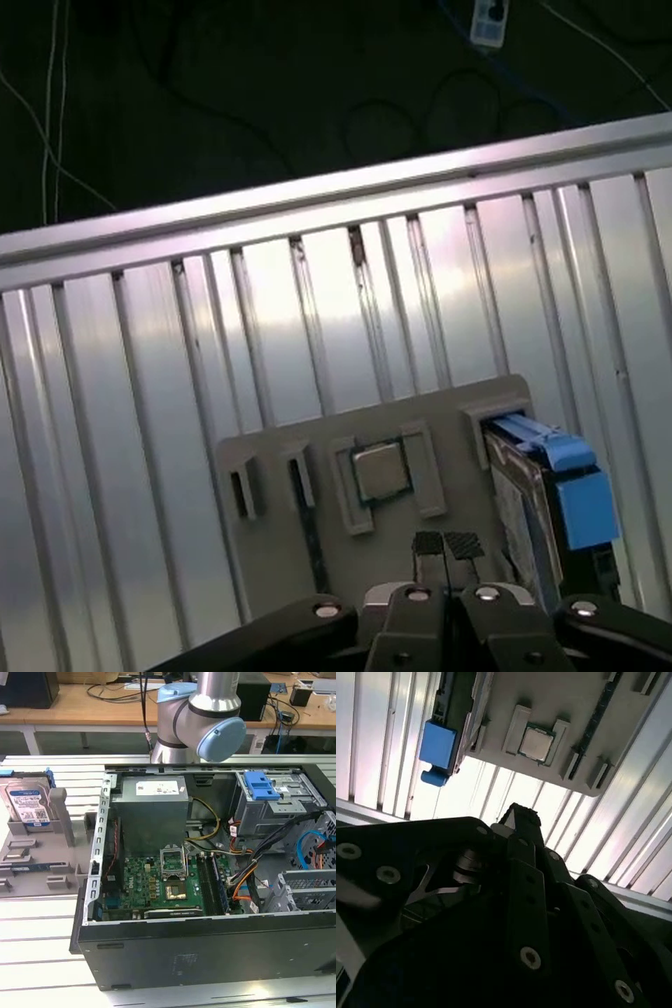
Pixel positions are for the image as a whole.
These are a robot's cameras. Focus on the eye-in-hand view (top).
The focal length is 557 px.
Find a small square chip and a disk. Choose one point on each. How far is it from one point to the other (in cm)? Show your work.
Small square chip: at (380, 472), depth: about 35.0 cm
Disk: at (553, 488), depth: about 21.4 cm
Offset across the image: about 7.8 cm
Depth offset = 35.0 - 21.4 = 13.6 cm
Distance = sqrt(offset across the image^2 + depth offset^2) = sqrt(7.8^2 + 13.6^2) = 15.7 cm
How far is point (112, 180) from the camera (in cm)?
117.4
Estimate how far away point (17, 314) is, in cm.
36.1
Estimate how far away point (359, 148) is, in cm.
118.7
